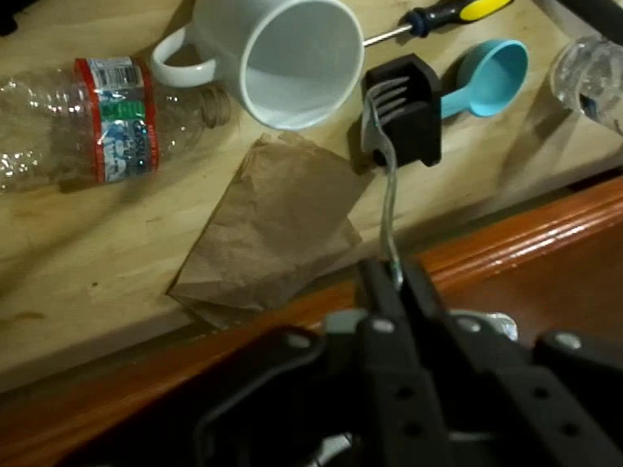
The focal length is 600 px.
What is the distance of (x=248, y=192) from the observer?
1.666 ft

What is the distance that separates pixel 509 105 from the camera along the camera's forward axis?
2.063 feet

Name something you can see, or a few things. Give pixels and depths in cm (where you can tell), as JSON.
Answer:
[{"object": "screwdriver", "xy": [478, 3], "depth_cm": 49.0}, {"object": "fork", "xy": [390, 203]}, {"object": "mug", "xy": [258, 33], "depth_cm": 30.9}, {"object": "scoop", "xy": [495, 78], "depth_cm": 56.6}]

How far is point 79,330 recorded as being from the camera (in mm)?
503

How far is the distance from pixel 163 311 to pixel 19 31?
0.907 feet

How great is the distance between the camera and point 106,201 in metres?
0.443

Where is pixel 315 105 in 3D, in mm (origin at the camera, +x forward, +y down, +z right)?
(373, -79, 2)

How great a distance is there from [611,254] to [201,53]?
1.408 ft

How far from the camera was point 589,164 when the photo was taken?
31.09 inches

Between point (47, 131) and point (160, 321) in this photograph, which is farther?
point (160, 321)

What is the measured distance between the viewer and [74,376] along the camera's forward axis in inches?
20.98

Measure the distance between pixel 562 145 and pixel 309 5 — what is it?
0.480 meters

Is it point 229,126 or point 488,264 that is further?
point 488,264

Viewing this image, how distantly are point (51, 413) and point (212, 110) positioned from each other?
218 millimetres

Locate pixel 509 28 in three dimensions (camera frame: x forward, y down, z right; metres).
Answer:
(0.561, -0.187, 0.179)

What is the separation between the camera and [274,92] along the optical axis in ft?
1.273

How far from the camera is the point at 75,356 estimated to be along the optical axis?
1.699ft

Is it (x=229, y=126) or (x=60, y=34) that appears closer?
(x=60, y=34)
